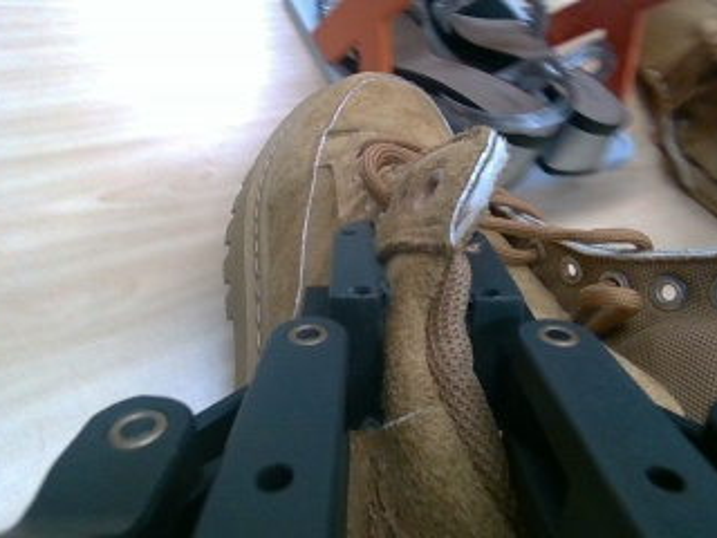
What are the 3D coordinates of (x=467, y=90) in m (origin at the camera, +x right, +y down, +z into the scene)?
(0.072, -0.117, 0.317)

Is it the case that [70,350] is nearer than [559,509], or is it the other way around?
[559,509]

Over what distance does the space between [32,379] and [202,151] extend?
0.535 feet

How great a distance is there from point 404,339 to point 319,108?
0.14m

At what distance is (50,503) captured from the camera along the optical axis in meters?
0.05

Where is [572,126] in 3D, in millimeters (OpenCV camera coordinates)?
(151, -100, 337)

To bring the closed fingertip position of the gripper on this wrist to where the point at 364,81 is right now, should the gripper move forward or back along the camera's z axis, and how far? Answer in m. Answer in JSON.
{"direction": "forward", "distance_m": 0.105}

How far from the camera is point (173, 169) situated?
0.30 m

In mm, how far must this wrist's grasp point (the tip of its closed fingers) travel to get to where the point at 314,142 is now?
97

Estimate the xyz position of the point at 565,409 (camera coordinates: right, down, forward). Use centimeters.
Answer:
(2.7, 1.8, 6.1)

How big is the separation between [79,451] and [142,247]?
9.25 inches

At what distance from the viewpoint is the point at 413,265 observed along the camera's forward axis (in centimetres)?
9.8

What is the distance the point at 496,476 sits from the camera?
0.08 meters

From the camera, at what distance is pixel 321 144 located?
0.615 ft

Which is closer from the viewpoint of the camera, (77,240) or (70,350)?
(70,350)

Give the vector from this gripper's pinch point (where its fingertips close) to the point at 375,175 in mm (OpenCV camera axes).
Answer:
(-3, -25, 49)

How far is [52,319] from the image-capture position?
24.4 centimetres

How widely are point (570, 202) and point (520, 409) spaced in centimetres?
33.5

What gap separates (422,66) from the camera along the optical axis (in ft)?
1.14

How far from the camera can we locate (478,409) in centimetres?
8.0

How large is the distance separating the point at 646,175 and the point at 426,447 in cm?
42.7

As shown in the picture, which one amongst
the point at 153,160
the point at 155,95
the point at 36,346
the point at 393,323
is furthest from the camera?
the point at 155,95

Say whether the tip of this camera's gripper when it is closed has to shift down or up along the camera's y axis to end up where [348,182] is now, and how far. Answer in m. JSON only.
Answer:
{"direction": "up", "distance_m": 0.025}

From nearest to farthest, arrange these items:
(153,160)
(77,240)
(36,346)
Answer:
(36,346)
(77,240)
(153,160)

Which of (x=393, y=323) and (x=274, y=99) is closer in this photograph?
(x=393, y=323)

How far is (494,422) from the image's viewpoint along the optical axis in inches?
3.16

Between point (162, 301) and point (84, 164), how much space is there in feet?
0.34
